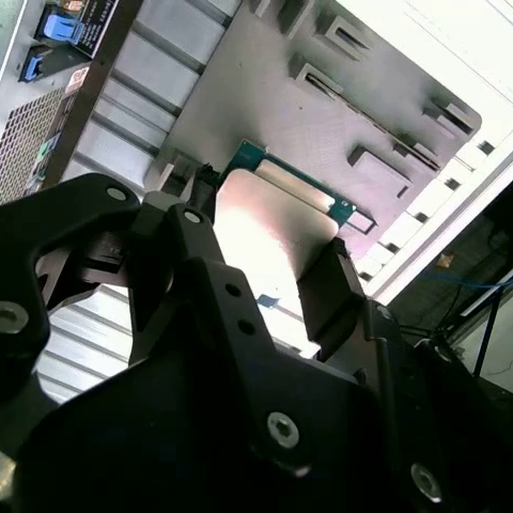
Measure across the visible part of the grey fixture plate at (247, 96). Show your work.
Actual span ≈ 21.2 cm
Opposite edges: (205, 71), (419, 191)
Apparent span = √((419 − 205)² + (191 − 71)²) = 245 px
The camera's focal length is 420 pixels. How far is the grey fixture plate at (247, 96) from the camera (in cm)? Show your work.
Depth = focal length × actual span ÷ apparent span = 420 × 21.2 ÷ 245 = 36.3 cm
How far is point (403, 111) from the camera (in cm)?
34.2
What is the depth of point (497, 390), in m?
1.512
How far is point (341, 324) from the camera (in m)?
0.128
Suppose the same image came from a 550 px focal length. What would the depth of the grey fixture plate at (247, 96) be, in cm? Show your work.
Depth = focal length × actual span ÷ apparent span = 550 × 21.2 ÷ 245 = 47.6 cm
